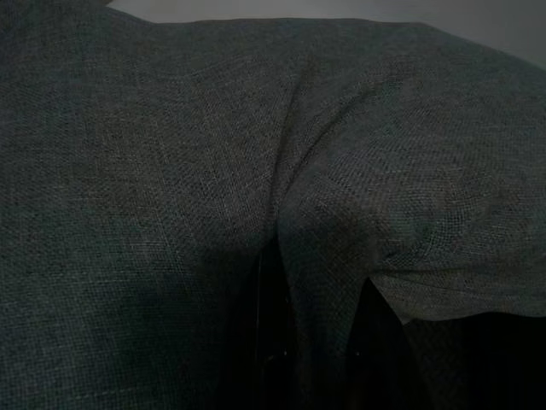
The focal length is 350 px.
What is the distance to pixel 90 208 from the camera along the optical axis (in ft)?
0.282

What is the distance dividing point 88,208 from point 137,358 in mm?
38

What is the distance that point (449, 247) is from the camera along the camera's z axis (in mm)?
83

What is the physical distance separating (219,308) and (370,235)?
0.043 m

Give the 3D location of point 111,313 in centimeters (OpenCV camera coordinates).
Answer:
(-3.8, 2.6, 7.9)

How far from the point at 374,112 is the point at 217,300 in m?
0.069

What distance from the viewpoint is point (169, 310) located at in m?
0.084

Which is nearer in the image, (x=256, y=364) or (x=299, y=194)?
(x=256, y=364)

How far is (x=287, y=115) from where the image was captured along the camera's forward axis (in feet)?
0.362

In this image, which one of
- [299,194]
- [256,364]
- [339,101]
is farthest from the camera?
[339,101]

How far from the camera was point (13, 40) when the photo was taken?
10.5 centimetres

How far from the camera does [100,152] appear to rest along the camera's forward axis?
9.3 centimetres

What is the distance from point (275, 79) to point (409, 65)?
0.046 meters

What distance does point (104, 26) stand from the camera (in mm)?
117

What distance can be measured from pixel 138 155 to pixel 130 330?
46 millimetres

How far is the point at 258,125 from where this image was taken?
0.108 meters

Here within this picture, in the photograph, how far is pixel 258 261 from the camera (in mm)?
79

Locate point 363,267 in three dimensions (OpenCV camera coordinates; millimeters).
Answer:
(19, 14, 72)

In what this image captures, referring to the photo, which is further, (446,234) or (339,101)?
(339,101)

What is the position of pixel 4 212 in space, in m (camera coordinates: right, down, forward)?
(-0.064, 0.002, 0.081)

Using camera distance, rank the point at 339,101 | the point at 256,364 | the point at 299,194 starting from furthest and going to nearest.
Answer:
the point at 339,101, the point at 299,194, the point at 256,364

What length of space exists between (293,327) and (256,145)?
0.056m

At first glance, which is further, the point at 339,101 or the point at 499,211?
the point at 339,101
